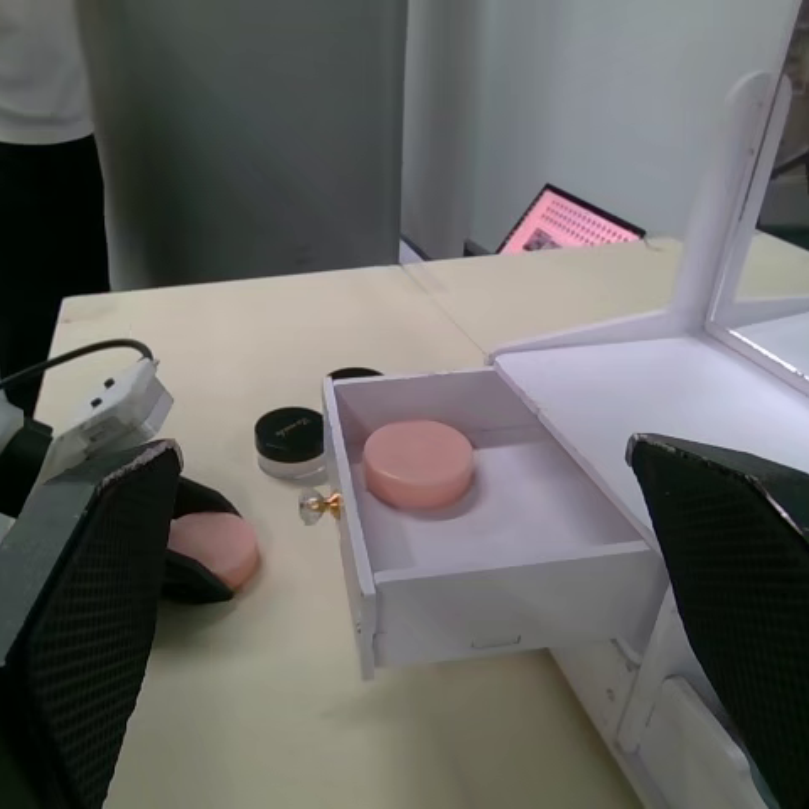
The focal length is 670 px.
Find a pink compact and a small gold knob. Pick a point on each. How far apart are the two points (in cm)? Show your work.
Pink compact: at (417, 462), depth ≈ 30.7 cm
Small gold knob: at (316, 504), depth ≈ 27.7 cm
Gap in the image plane ≈ 4.8 cm
Depth gap = 30.7 - 27.7 = 3.0 cm
Total distance = √(gap in the image plane² + depth gap²) = √(4.8² + 3.0²) = 5.7 cm
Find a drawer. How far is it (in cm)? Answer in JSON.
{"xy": [533, 563], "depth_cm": 21.6}
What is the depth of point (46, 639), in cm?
6.0
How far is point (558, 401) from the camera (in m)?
0.293
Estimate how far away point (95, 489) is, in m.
0.075
